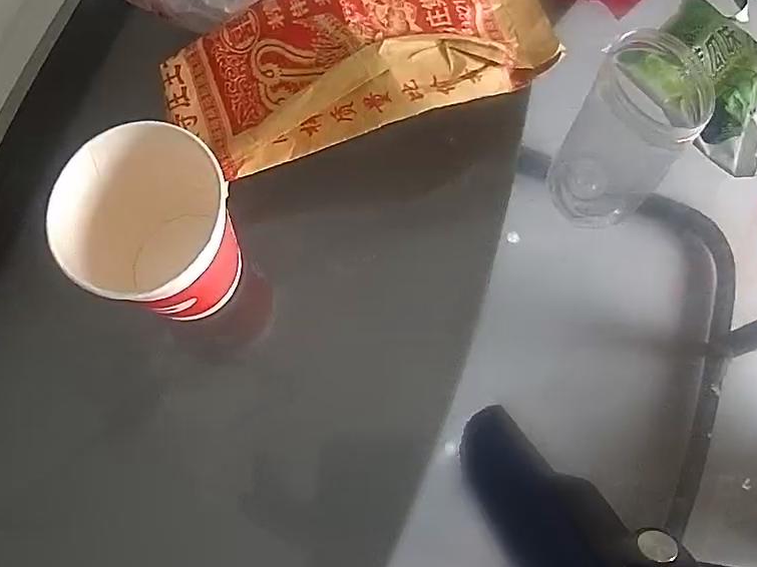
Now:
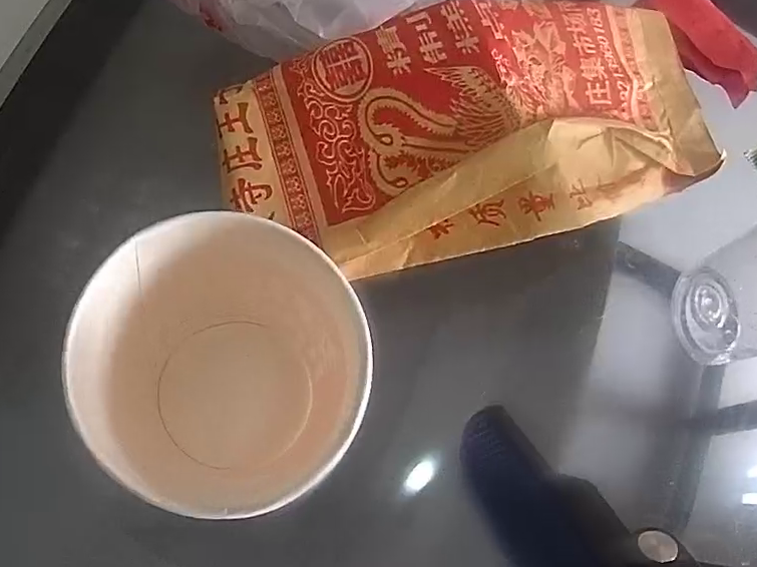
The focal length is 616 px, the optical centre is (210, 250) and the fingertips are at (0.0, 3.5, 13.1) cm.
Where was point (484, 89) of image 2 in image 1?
[334, 28]
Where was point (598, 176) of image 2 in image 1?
[433, 77]
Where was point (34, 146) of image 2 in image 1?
[52, 123]
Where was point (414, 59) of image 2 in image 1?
[286, 16]
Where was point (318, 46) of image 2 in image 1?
[226, 19]
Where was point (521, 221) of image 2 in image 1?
[368, 115]
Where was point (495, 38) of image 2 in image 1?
out of view
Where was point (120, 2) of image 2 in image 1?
[113, 9]
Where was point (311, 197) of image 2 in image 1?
[222, 120]
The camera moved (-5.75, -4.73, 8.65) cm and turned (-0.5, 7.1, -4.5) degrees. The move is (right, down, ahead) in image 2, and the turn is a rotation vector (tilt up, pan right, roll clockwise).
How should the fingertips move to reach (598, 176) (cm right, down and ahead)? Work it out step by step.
In image 1: (433, 77)
Lens distortion: too large to triangulate
Depth by eye ≈ 17.7 cm
Right of the camera ≈ 13.1 cm
Down from the camera ≈ -2.5 cm
From the fingertips = (right, down, depth) − fingertips = (13.1, -2.5, 17.7) − (0.0, 3.5, 13.1) = (13.1, -6.0, 4.6) cm
Between the fingers? no
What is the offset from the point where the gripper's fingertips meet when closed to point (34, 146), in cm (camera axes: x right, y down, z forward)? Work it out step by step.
In image 1: (52, 123)
Lens distortion: small
Corrected for the turn = (52, 123) rotated by (0.5, -7.1, 4.5) degrees = (-21, 97)
Parallax in x = -21 − 34 = -55 px
Pixels from centre = -21 − 210 = -231 px
Depth = (focal length × move right − pixels from centre × move ahead) ÷ parallax = (616 × (-5.75) − (-231) × 8.65) ÷ (-55) = (-3542 − (-1998.15)) ÷ (-55) = -1543.85 ÷ (-55) = 28.1 cm
Right of the camera ≈ -8.3 cm
Down from the camera ≈ -4.9 cm
From the fingertips = (right, down, depth) − fingertips = (-8.3, -4.9, 28.1) − (0.0, 3.5, 13.1) = (-8.3, -8.4, 15.0) cm
Between the fingers? no
